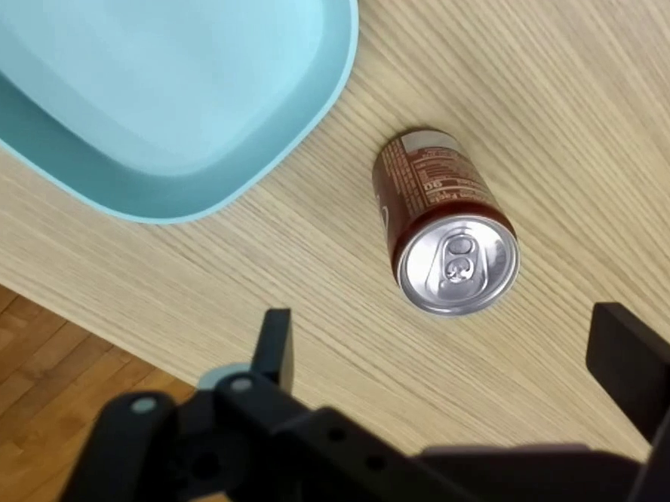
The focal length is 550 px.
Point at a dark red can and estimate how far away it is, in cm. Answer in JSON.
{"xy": [441, 218], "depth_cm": 22.4}
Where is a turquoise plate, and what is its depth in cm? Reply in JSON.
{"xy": [145, 74], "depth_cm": 28.3}
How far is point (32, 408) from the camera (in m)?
1.43
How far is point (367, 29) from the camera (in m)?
0.28
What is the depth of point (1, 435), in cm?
148.3
